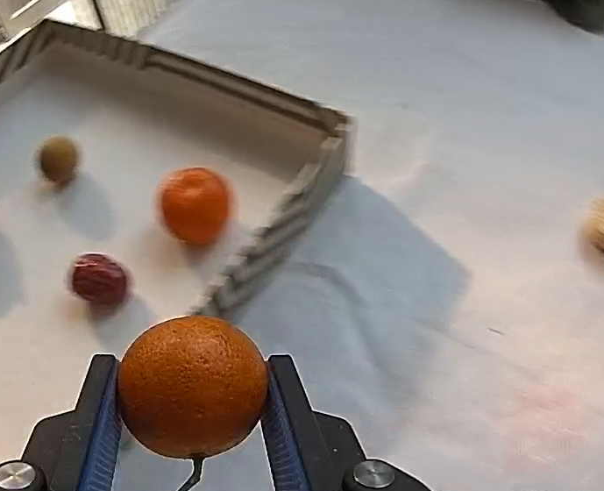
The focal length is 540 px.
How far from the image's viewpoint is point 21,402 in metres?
0.201

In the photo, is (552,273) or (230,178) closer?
(552,273)

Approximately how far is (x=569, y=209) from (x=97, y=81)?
0.284 meters

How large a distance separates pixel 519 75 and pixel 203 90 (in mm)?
195

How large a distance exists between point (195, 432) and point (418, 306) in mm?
143

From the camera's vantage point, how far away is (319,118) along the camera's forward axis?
0.250 metres

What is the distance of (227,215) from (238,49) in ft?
0.480

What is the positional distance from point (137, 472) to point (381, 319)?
116 mm

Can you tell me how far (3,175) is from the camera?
27.4cm

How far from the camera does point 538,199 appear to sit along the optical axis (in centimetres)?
25.6

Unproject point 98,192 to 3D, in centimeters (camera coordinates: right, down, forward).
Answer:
(-10.4, -2.8, 26.4)

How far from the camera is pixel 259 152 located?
27.4cm

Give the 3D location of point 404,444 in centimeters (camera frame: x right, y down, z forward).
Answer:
(4.2, 7.5, 19.5)

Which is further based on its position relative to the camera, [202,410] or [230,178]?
[230,178]

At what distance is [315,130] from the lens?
0.256 metres

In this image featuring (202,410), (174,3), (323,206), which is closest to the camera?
(202,410)

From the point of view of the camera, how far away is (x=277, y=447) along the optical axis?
0.102 meters

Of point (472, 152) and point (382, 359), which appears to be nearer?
point (382, 359)

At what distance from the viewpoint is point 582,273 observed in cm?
23.3

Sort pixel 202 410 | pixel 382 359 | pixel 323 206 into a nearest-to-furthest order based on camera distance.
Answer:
pixel 202 410 → pixel 382 359 → pixel 323 206

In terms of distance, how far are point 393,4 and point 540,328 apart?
245mm

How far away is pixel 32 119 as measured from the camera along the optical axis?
0.299m

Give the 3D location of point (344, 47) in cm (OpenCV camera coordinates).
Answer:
(3.0, -12.4, 32.7)
